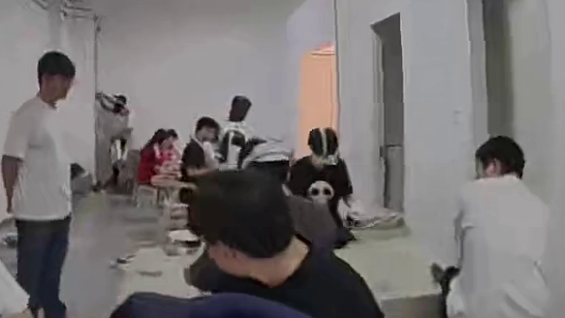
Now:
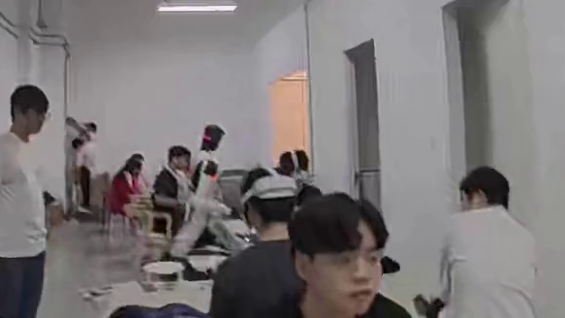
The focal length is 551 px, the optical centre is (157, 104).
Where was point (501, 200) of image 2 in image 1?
[516, 169]
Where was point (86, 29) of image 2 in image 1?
[116, 1]
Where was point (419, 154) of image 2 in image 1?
[442, 129]
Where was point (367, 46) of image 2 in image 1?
[393, 20]
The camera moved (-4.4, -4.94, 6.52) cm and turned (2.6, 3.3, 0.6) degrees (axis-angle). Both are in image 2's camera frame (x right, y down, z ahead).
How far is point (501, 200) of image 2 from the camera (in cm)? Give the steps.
In image 1: (516, 169)
Lens distortion: too large to triangulate
Depth ≈ 200.7 cm
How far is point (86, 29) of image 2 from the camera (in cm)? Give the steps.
In image 1: (116, 1)
Lens distortion: small
Without the rotation = (116, 1) rotated by (-2.6, -3.3, -0.6) degrees = (83, 27)
Disparity in x = 83 - 86 = -3 px, too small to triangulate
Depth ≈ 926.0 cm
